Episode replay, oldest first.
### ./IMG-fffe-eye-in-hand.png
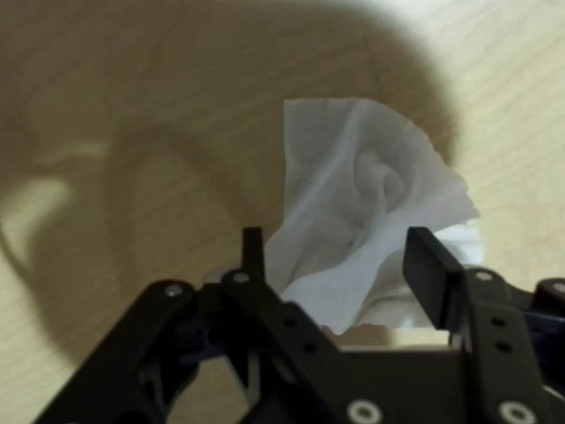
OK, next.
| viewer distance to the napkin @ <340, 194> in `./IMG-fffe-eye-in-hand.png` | 0.194 meters |
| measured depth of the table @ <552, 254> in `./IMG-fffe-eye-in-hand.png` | 0.213 meters |
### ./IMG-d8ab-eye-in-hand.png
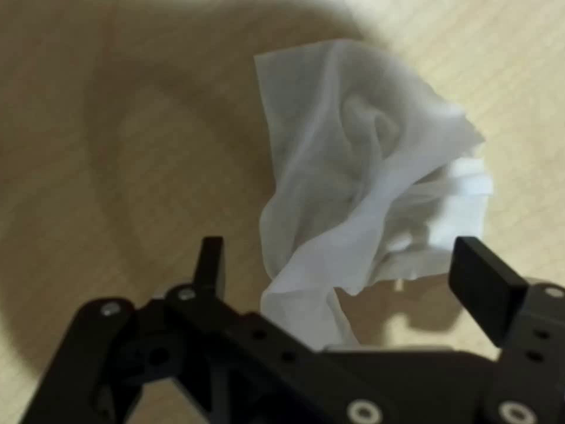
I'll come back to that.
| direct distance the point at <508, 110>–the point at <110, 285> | 0.200 meters |
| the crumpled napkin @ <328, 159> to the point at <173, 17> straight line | 0.085 meters |
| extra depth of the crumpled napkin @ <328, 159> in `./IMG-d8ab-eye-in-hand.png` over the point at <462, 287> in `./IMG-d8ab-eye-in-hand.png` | 0.027 meters |
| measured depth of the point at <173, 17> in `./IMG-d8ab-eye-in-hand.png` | 0.172 meters |
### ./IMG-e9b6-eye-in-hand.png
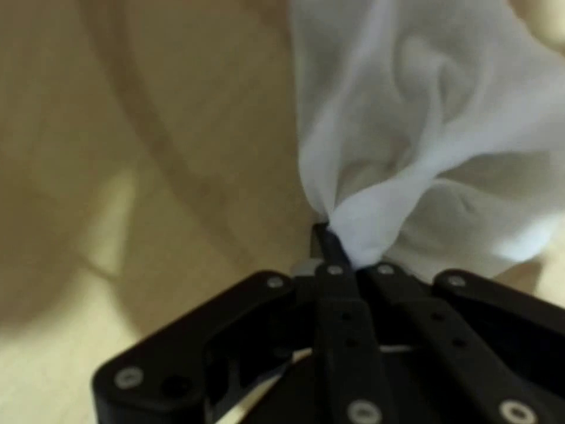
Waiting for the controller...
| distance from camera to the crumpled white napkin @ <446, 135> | 0.140 meters |
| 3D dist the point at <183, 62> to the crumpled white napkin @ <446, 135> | 0.094 meters |
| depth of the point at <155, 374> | 0.085 meters |
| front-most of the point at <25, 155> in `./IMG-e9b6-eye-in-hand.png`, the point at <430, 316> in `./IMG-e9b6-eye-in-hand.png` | The point at <430, 316> in `./IMG-e9b6-eye-in-hand.png` |
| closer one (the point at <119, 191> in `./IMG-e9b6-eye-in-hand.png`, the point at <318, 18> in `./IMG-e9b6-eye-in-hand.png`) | The point at <318, 18> in `./IMG-e9b6-eye-in-hand.png` |
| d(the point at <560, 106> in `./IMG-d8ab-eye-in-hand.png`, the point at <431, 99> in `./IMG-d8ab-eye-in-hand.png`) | 0.062 meters |
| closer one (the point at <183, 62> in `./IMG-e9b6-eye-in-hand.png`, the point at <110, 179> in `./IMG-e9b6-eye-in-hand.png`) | The point at <183, 62> in `./IMG-e9b6-eye-in-hand.png` |
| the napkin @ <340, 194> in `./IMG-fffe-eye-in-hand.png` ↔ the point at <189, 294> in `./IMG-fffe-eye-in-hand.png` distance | 0.099 meters |
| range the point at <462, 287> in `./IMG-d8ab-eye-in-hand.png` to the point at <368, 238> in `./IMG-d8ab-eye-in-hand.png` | 0.043 meters |
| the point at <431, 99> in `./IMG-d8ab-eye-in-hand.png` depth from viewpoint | 0.173 meters |
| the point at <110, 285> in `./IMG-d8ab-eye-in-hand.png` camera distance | 0.212 meters |
